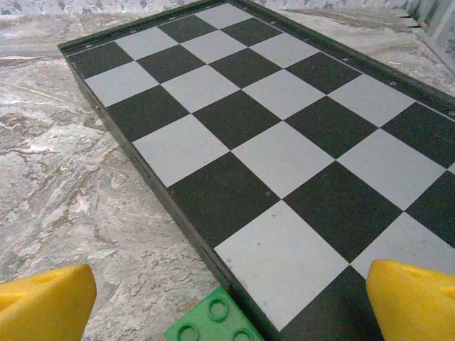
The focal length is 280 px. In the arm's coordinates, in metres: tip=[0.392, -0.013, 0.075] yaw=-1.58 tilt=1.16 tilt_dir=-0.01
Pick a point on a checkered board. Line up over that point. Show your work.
Checkered board: at (270, 121)
Where the gripper would land: (232, 302)
Gap right in the picture ≈ 0.025 m
Gap up in the picture ≈ 0.097 m
Picture right, in the arm's axes = (cos(yaw), sin(yaw)) = (cos(-1.58), sin(-1.58)) = (-0.009, -1.000)
Picture up, in the arm's axes = (-sin(yaw), cos(yaw)) = (1.000, -0.009)
Move = gap right × picture right + gap up × picture up = 0.025 × (-0.009, -1.000) + 0.097 × (1.000, -0.009) = (0.097, -0.026) m
New position = tip + move = (0.392, -0.013) + (0.097, -0.026) = (0.489, -0.039) m
Length of the move = √(0.097² + (-0.026)²) = 0.100 m
Lined up already (within 0.02 m)? 0.100 ≥ 0.02, so no
